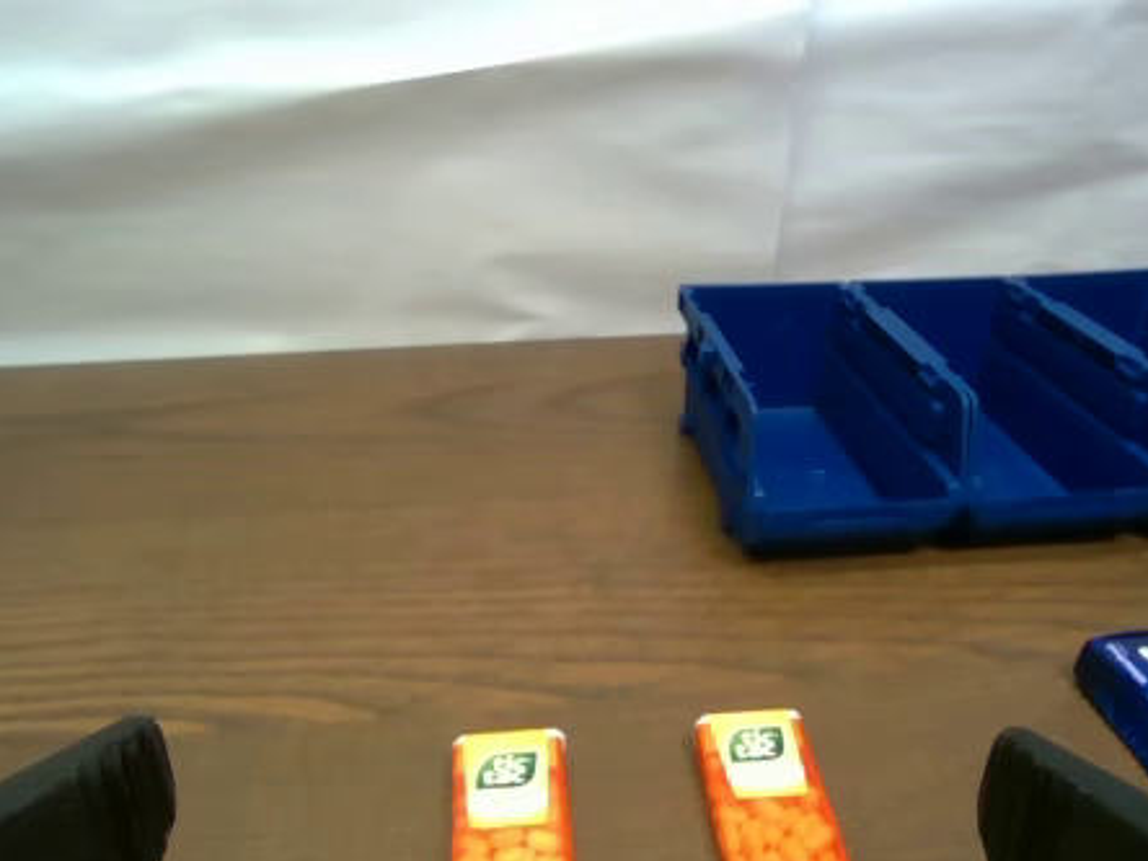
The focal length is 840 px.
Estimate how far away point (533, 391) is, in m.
0.548
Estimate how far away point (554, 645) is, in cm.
35.1
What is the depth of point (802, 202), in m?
0.573
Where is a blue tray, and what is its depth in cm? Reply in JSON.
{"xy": [1045, 402], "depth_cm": 45.1}
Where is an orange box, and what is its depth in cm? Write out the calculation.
Location: (787, 857)
Endpoints: (712, 820), (825, 794)
Size in the image = √((825 - 712)² + (820 - 794)²) = 116 px
Real size ≈ 3.8 cm
Depth = focal length × real size / size in the image = 840 × 3.8 / 116 = 27.5 cm
